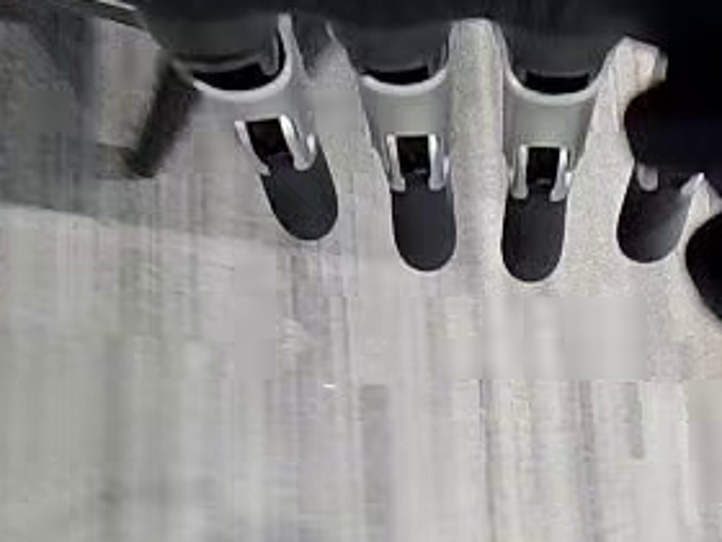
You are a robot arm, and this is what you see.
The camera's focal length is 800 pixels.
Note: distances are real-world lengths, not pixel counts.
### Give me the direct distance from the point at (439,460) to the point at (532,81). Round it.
about 58 cm

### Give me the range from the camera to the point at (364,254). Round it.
about 72 cm

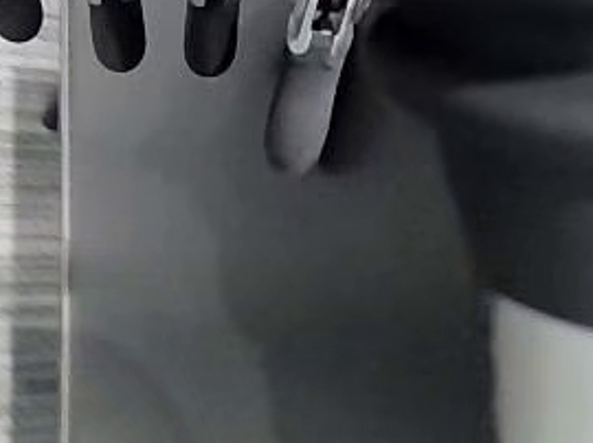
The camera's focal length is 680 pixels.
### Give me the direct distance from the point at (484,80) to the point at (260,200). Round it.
about 14 cm

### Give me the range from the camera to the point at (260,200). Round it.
about 21 cm

